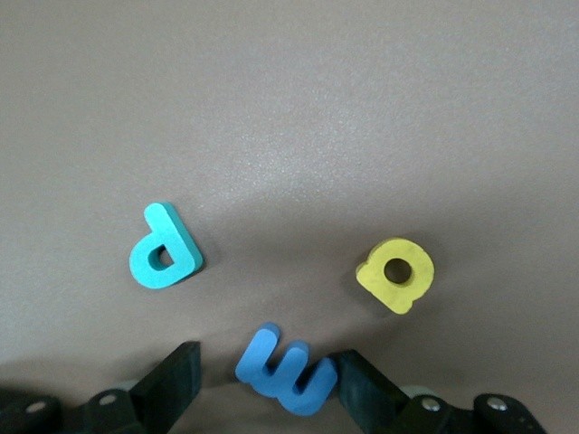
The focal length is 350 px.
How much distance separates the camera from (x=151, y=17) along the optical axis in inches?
5.53

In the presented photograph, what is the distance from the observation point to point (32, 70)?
0.146m

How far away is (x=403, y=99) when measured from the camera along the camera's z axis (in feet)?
0.441

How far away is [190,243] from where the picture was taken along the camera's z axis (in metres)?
0.140

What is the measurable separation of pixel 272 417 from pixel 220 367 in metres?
0.030

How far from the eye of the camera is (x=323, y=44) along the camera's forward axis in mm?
136

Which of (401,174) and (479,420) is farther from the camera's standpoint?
(401,174)

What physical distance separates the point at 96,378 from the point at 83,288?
39 mm

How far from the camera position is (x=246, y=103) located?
13.9cm

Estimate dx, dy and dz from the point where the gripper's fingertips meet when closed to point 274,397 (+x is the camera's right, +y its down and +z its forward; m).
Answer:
(0.003, 0.011, -0.020)

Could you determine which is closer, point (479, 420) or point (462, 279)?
point (479, 420)

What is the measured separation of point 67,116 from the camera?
0.478 feet

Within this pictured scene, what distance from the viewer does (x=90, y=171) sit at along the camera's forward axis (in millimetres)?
146

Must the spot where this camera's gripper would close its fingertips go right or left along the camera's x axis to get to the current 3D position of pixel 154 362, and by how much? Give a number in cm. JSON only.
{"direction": "left", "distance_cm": 4.9}

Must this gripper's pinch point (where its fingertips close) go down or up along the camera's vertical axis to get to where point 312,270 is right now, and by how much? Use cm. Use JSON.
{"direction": "up", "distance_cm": 4.2}

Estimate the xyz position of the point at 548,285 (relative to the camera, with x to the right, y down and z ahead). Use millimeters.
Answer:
(98, 25, 133)

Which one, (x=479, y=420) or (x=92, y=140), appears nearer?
(x=479, y=420)

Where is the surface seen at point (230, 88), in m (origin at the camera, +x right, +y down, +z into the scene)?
(-0.025, -0.053, 0.140)

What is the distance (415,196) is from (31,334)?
0.173 m

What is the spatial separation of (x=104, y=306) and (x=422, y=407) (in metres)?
0.129

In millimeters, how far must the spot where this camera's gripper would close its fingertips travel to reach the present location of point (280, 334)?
27

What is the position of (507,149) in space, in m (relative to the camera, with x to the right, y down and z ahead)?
(0.082, -0.027, 0.132)

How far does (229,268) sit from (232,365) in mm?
41

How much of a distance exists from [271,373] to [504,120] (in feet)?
0.437

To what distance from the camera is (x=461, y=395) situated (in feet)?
0.455
